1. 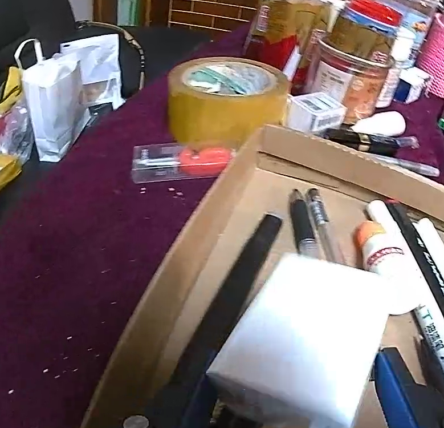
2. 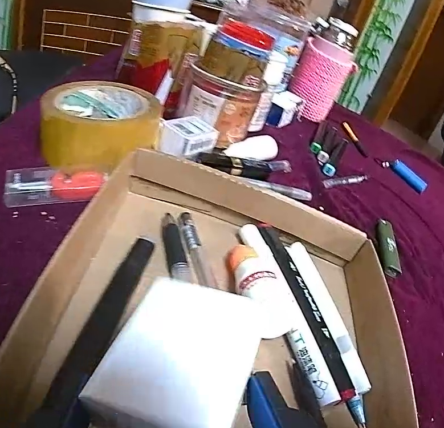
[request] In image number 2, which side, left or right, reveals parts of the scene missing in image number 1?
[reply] Right
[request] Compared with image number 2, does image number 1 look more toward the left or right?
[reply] Left
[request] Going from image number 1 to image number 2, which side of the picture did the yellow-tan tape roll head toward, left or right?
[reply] Left
